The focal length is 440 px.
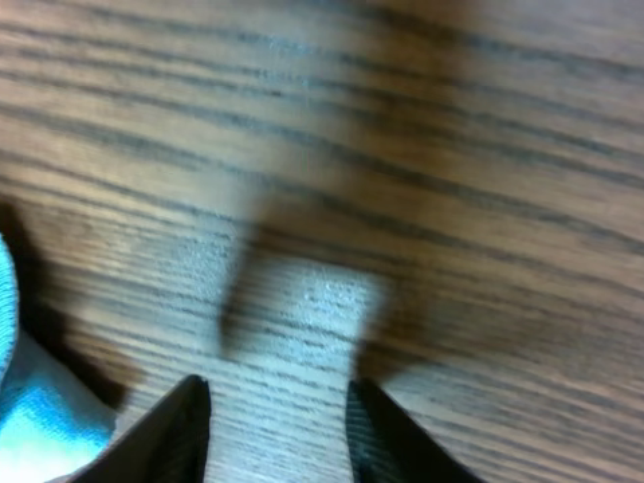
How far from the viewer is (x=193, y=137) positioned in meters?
0.077

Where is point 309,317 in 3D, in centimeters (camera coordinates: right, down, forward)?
(-0.3, 1.6, 9.4)

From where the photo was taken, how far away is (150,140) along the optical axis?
7.8cm

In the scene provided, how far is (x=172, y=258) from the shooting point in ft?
0.296

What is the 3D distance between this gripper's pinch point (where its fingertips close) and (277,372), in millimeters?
9

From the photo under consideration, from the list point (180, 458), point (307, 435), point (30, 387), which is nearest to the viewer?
point (180, 458)

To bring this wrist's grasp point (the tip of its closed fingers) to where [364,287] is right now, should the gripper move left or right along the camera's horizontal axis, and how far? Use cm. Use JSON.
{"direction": "right", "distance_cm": 1.8}

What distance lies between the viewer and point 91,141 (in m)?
0.079

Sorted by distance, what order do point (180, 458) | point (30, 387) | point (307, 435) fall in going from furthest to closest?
point (307, 435)
point (30, 387)
point (180, 458)

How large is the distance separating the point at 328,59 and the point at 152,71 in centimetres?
3.0

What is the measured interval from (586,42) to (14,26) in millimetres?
92

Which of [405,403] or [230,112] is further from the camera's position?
[405,403]

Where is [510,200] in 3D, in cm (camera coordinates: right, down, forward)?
(3.2, -0.7, 7.7)

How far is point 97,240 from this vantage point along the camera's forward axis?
0.295ft

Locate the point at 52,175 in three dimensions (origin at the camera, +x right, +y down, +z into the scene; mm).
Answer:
(-55, -14, 84)

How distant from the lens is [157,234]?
88 mm

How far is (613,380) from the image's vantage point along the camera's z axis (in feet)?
0.306

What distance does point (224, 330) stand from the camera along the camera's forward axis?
3.86 inches

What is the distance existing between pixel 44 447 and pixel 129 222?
0.183 feet

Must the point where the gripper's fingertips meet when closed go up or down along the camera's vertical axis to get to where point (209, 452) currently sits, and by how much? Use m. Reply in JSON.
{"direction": "down", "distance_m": 0.025}

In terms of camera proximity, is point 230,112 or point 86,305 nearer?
point 230,112

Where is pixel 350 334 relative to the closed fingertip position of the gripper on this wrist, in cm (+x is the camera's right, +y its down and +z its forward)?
(1.6, -1.4, 0.0)

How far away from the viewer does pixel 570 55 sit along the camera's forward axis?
67mm

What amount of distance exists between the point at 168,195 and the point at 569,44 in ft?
0.232

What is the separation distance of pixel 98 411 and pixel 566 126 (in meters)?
0.120

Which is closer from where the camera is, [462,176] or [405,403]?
[462,176]

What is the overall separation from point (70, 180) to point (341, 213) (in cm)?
5.5
